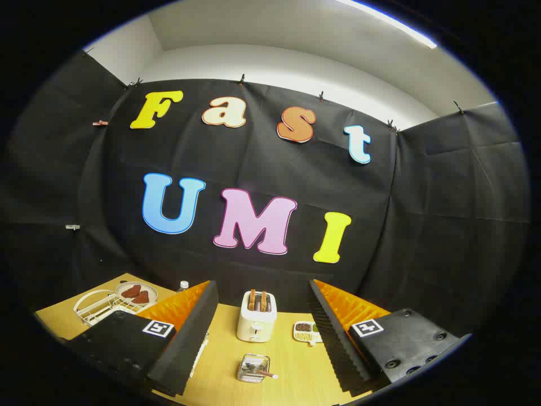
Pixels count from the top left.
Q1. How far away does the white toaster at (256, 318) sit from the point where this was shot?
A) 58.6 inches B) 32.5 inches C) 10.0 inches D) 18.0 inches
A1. D

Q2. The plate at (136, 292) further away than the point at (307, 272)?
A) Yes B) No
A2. B

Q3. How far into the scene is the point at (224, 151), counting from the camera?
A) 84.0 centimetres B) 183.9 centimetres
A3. A

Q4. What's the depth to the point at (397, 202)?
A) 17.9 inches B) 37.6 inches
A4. B

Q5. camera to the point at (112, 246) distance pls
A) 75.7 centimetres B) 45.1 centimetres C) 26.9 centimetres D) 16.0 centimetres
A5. A

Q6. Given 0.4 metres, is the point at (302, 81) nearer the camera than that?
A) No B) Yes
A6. A

